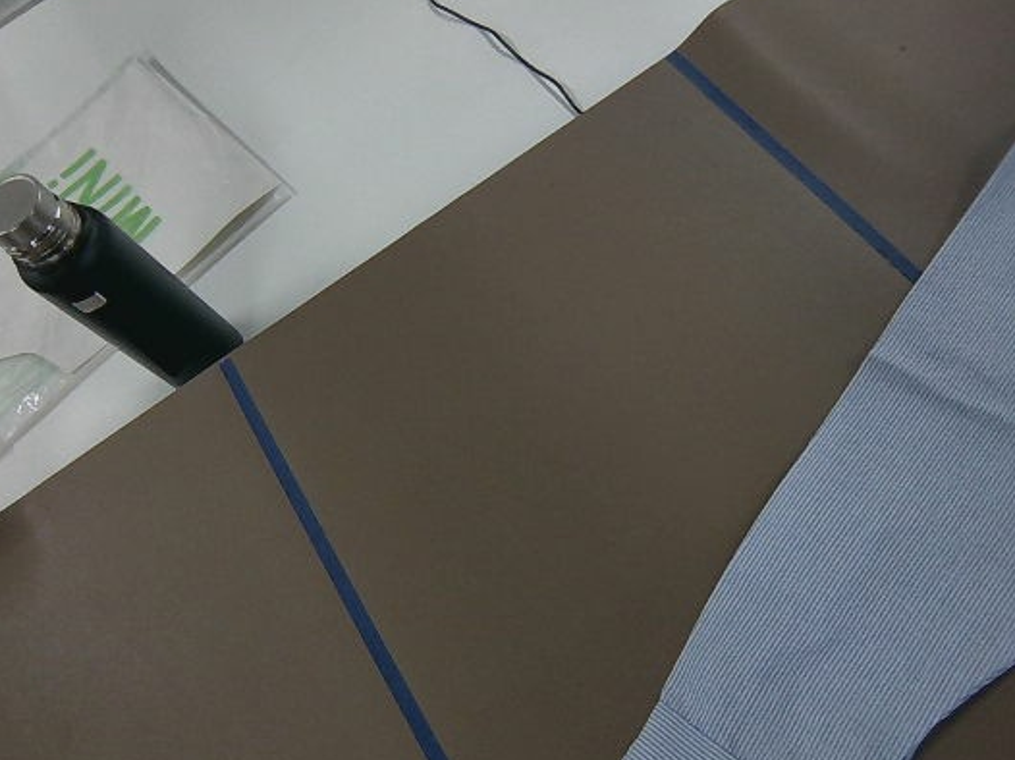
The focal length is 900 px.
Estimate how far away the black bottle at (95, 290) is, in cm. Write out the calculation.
Actual size ≈ 6.4 cm
Edges: (74, 316), (134, 243)
Apparent size = √((134 − 74)² + (316 − 243)²) = 94 px
Distance = focal length × actual size ÷ apparent size = 900 × 6.4 ÷ 94 = 61.3 cm
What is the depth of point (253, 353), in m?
0.641
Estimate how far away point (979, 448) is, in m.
0.511
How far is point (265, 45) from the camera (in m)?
0.920
